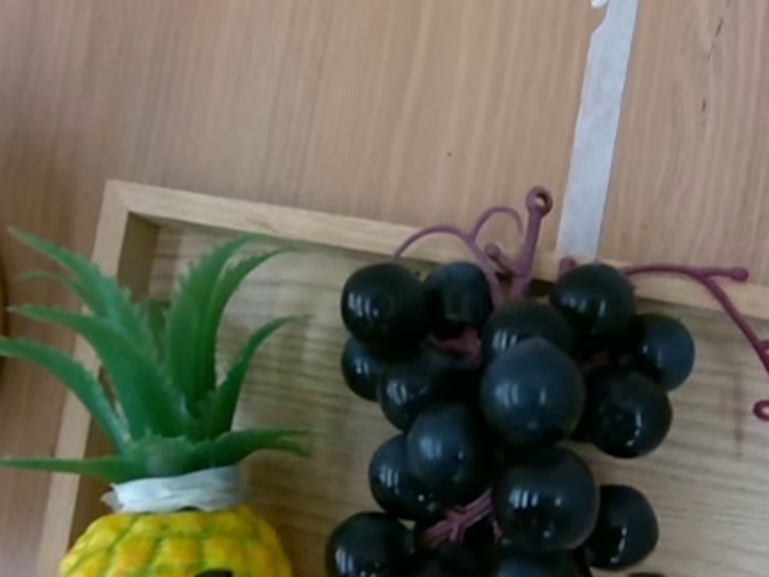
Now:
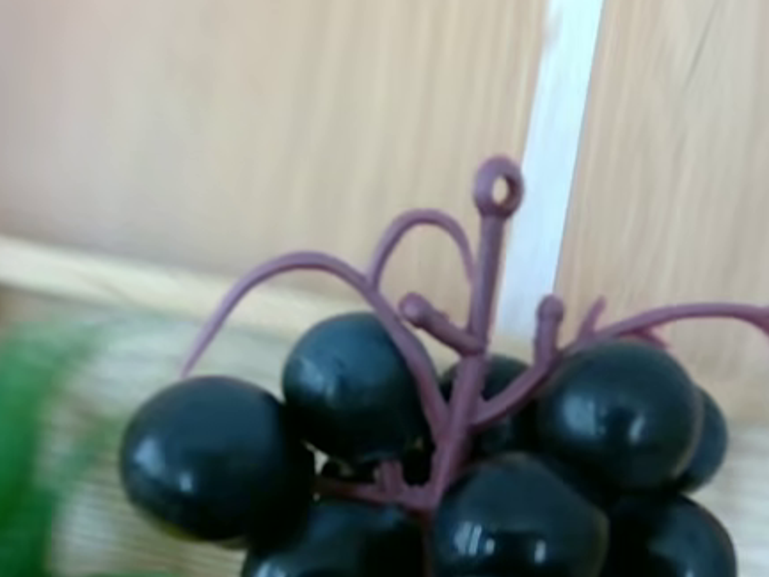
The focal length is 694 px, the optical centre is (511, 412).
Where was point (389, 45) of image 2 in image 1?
out of view
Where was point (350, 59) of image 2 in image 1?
out of view
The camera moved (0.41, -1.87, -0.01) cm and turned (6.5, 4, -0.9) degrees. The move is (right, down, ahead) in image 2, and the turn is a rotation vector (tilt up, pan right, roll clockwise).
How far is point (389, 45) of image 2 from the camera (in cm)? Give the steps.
Match in image 1: out of view, so can't triangulate
Depth ≈ 21.4 cm
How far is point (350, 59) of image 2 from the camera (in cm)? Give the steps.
Match in image 1: out of view, so can't triangulate
Depth ≈ 21.4 cm
